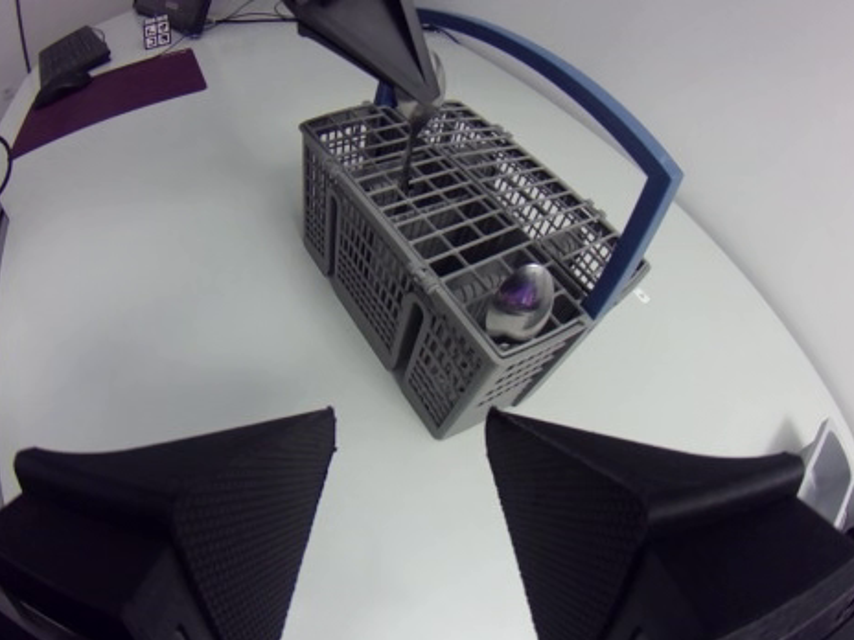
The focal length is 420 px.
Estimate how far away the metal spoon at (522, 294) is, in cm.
18.8
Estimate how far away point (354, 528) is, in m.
0.230
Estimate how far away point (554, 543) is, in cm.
6.6
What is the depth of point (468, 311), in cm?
19.4
